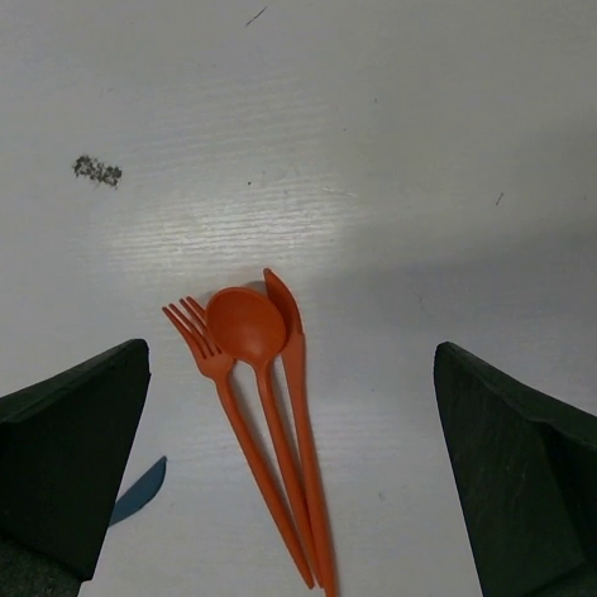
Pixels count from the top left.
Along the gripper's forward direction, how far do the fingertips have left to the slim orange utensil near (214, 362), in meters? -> About 0.059 meters along the axis.
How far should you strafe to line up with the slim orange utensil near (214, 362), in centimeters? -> About 4.5 centimeters to the left, I think.
